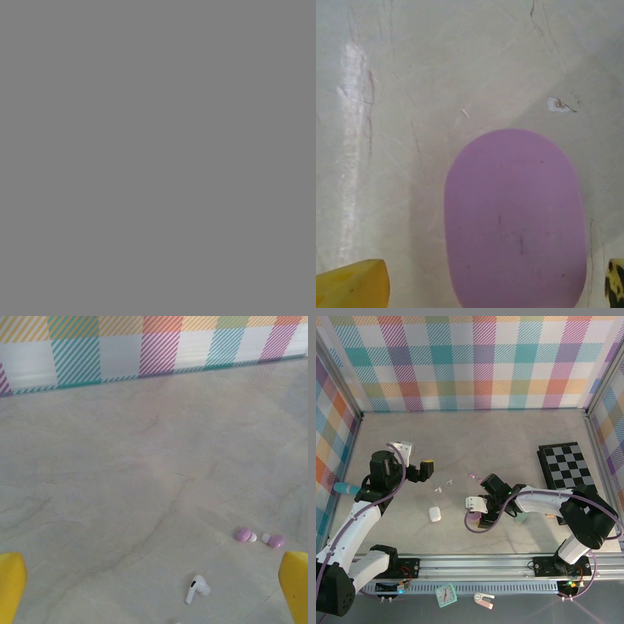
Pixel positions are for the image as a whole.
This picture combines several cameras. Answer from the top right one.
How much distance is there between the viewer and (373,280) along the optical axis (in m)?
0.084

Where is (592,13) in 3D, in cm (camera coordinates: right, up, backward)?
(4.8, 5.6, -12.1)

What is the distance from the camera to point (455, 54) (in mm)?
121

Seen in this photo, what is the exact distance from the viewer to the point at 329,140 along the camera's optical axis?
4.65 inches

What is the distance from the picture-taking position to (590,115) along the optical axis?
116mm

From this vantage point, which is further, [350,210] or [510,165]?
[350,210]

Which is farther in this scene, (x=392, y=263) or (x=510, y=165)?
(x=392, y=263)

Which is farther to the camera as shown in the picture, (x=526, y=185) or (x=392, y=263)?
(x=392, y=263)

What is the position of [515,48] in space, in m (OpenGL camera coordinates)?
(0.017, 0.041, -0.120)

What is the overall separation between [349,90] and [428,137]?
1.37 inches

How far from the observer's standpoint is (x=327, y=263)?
11.3 cm

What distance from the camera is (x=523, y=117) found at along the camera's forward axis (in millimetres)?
117

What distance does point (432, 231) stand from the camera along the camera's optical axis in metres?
0.113

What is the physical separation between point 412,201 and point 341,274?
0.122ft

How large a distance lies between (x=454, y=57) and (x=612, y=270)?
91mm

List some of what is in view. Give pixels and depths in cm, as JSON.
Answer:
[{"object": "pink oval charging case", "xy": [516, 233], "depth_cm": 8.6}]

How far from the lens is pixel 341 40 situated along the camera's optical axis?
12.3 centimetres

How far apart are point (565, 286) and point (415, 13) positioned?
11.1 cm
